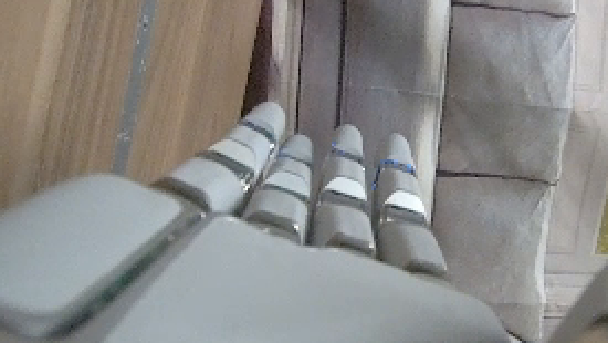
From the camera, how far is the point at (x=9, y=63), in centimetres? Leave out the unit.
22.8
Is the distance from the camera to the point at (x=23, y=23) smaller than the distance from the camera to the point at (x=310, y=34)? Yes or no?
Yes
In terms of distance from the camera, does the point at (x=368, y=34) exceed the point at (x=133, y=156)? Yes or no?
Yes
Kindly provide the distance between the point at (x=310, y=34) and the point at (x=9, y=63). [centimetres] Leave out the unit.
38.8
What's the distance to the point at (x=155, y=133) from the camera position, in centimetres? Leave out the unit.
38.3
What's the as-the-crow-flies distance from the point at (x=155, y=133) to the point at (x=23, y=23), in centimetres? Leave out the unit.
15.7
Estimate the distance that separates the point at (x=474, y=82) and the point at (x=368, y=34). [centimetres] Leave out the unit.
13.5
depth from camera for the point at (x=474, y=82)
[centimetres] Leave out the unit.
54.1
